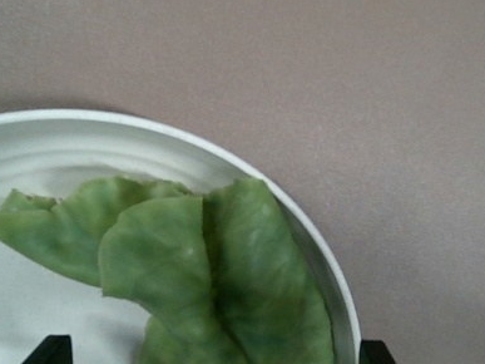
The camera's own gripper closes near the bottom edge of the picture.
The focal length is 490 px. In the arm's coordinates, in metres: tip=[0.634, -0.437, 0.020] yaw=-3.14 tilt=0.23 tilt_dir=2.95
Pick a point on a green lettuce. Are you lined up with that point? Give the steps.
Green lettuce: pixel (236, 355)
Where the gripper would land: (216, 362)
Gap right in the picture: about 0.004 m
Gap up in the picture: about 0.010 m
Picture right, in the arm's axes = (cos(yaw), sin(yaw)) = (cos(-3.14), sin(-3.14)) = (-1.000, -0.002)
Picture up, in the arm's axes = (-sin(yaw), cos(yaw)) = (0.002, -1.000)
Move = gap right * picture right + gap up * picture up = 0.004 * (-1.000, -0.002) + 0.010 * (0.002, -1.000) = (-0.004, -0.010) m
Target = tip + move = (0.634, -0.437) + (-0.004, -0.010) = (0.630, -0.447) m
Length of the move = sqrt((-0.004)^2 + (-0.010)^2) = 0.011 m
Lined up (within 0.02 m)? 0.011 < 0.02, so yes
